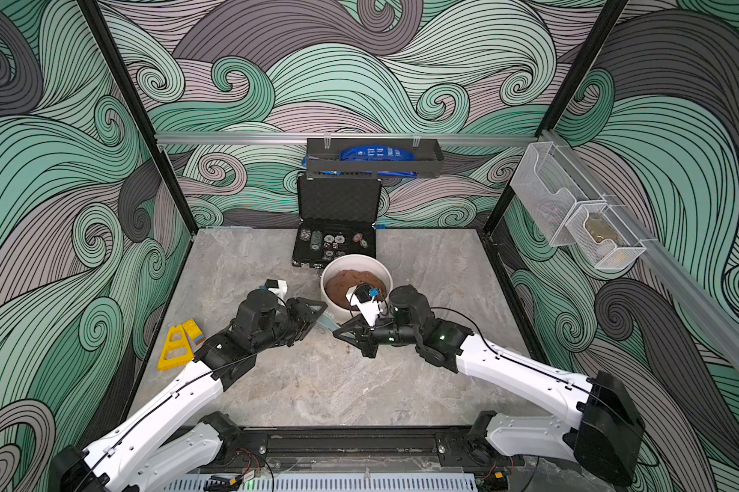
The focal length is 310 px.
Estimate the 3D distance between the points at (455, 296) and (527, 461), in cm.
46.4
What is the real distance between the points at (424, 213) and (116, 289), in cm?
105.5
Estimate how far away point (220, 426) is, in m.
0.65
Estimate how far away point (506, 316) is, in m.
0.99
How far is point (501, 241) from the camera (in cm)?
120.3
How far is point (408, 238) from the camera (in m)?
1.21
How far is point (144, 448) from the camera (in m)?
0.42
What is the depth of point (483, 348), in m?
0.53
